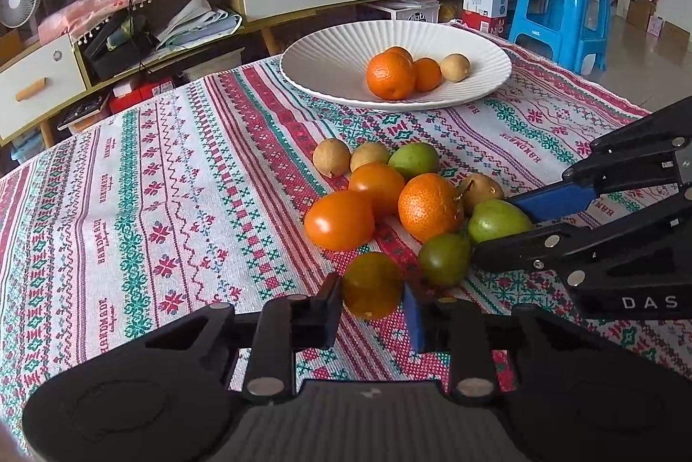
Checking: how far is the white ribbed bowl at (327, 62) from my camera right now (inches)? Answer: The depth is 13.1 inches.
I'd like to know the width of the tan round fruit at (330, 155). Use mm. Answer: Looks like 25 millimeters.
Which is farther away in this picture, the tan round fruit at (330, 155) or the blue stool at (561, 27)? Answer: It's the blue stool.
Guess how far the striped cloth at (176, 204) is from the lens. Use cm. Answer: Looks like 21.2 centimeters.
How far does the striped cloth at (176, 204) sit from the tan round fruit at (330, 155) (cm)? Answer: Best guess: 10.9 centimeters.
